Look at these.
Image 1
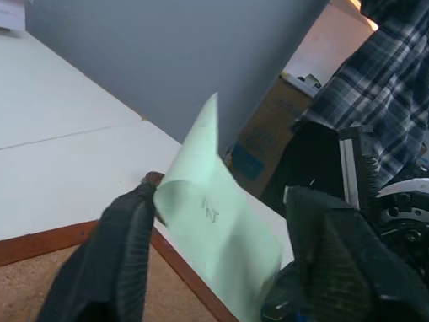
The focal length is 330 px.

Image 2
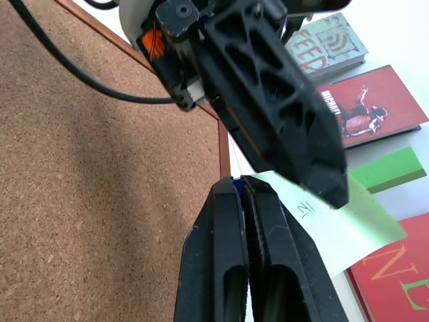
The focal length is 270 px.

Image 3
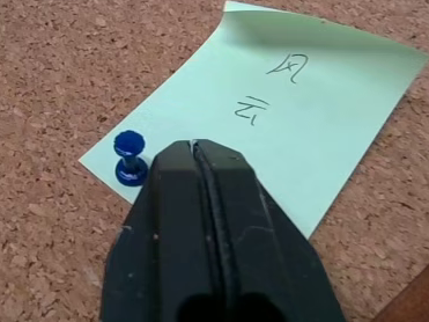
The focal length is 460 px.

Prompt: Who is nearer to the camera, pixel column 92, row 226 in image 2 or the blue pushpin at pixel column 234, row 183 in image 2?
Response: the blue pushpin at pixel column 234, row 183 in image 2

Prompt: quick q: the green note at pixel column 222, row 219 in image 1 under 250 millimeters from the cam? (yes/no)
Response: yes

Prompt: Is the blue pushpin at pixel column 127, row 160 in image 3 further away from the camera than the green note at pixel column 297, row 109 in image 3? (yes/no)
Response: no

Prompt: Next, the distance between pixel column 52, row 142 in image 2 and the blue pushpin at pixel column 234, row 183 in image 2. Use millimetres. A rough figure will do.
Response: about 162 millimeters

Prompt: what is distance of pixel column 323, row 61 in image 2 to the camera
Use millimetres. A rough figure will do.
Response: about 722 millimeters

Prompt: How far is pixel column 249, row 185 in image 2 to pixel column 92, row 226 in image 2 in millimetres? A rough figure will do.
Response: about 137 millimeters

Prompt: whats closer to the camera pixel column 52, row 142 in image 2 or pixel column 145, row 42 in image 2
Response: pixel column 145, row 42 in image 2

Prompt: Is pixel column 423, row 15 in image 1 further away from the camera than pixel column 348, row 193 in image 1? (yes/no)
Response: yes

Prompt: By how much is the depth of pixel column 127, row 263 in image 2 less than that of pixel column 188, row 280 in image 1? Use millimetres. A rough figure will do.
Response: 93 millimeters

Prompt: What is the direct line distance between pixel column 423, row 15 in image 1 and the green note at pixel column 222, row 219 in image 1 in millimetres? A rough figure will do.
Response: about 949 millimeters

